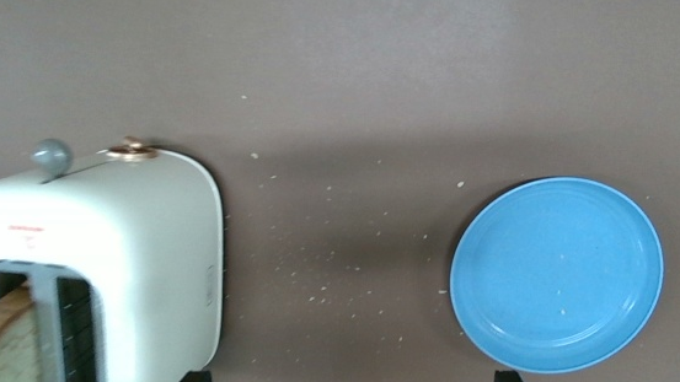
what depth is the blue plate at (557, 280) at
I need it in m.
Depth: 0.466 m.
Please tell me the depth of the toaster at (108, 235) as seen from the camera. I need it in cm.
It's about 30.4 cm away.
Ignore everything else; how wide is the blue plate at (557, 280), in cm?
I'd estimate 19.8 cm.
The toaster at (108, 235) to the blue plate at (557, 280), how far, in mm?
386 mm or so.
